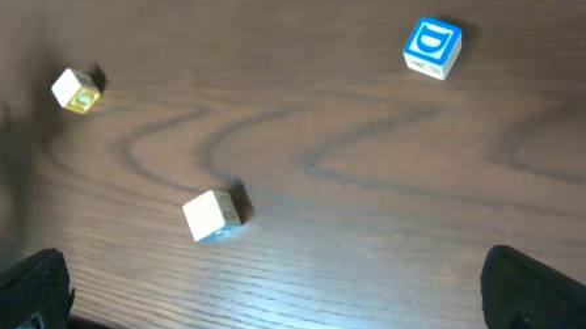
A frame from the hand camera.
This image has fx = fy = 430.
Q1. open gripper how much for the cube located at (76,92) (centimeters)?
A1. 4.1

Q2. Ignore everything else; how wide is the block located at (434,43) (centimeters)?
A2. 3.3

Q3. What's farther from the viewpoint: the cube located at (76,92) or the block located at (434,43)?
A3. cube

